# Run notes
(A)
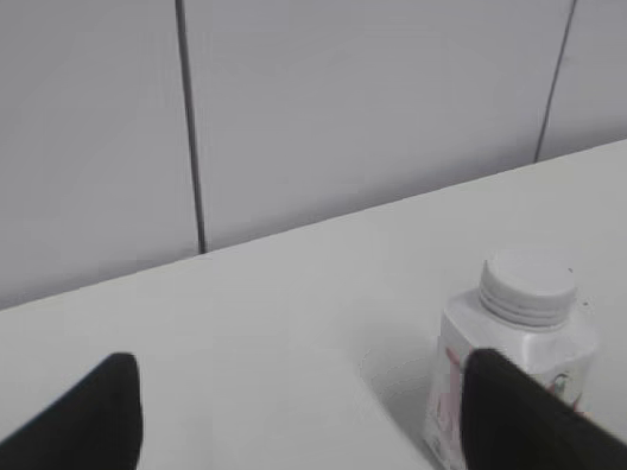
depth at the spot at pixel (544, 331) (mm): 231
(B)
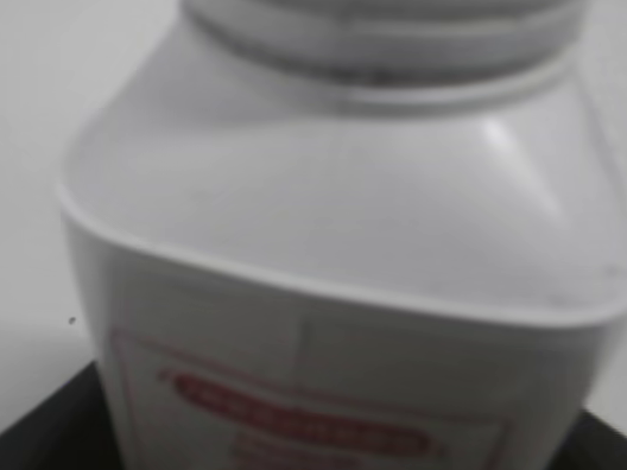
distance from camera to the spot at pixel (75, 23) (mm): 244
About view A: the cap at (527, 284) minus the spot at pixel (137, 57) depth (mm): -160
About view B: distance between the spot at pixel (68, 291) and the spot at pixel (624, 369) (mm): 135
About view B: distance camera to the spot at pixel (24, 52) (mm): 223
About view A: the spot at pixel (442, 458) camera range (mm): 295
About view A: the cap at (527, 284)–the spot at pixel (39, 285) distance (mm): 347
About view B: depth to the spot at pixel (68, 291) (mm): 144
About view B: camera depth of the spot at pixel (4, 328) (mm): 134
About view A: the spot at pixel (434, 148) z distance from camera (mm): 549
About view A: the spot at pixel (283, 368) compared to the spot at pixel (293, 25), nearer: spot at pixel (283, 368)
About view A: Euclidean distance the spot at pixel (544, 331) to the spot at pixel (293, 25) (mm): 299
